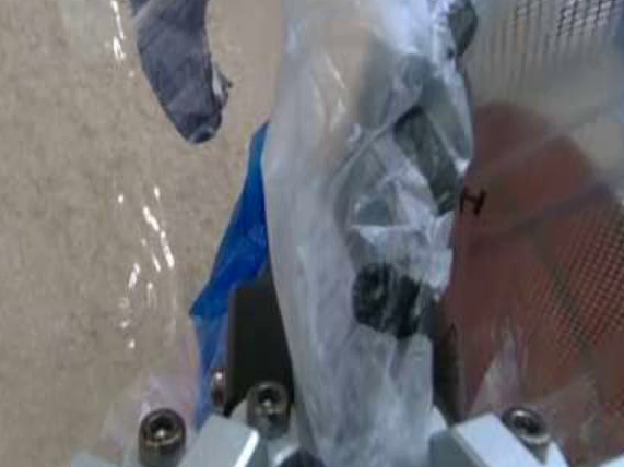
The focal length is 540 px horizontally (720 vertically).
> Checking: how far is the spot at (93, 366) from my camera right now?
About 31.6 cm
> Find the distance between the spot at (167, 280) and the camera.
About 35.1 cm
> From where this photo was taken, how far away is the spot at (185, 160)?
About 37.8 cm
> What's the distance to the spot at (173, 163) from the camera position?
About 37.4 cm
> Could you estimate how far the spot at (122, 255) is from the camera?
About 34.1 cm
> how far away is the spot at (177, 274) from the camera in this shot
About 35.5 cm
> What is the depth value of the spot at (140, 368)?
About 32.9 cm
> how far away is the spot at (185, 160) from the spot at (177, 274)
About 6.4 cm
